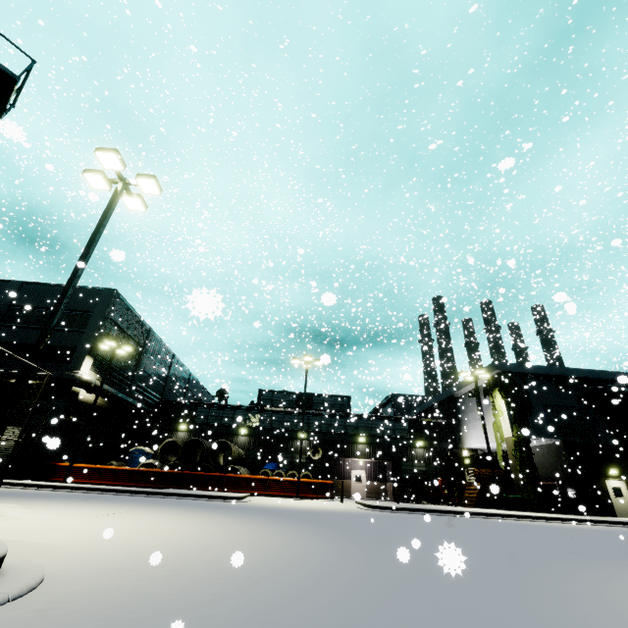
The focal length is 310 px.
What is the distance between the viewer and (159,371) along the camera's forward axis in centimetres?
3838

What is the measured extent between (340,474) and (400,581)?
31.0 meters

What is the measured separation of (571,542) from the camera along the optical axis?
955 cm

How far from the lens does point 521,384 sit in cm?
2650

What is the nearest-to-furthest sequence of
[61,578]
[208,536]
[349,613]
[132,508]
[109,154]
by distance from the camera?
[349,613]
[61,578]
[208,536]
[109,154]
[132,508]

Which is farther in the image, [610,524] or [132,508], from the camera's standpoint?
[610,524]

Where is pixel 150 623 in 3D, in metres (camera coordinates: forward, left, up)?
(2.53, 1.32, -2.49)

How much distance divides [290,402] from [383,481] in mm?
12699

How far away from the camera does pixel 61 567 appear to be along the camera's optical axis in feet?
12.7

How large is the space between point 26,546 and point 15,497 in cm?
1100

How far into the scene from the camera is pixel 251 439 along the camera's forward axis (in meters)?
31.5

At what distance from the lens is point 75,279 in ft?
29.5

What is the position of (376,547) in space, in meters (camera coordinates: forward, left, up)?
(6.61, -1.31, -4.91)

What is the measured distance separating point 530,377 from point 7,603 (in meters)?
32.2

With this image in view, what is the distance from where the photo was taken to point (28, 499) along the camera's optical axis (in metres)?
11.4

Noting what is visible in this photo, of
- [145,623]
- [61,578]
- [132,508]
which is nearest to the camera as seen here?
[145,623]

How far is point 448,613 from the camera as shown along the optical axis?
3.19 meters

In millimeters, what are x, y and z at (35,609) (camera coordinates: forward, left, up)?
(2641, 2339, -2488)

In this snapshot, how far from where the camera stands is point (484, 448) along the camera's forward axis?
31.4 metres

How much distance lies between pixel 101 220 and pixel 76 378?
18.3 meters

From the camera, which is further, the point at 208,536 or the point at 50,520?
the point at 50,520

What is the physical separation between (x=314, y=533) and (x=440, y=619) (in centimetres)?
570

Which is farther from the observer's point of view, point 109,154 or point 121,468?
point 121,468
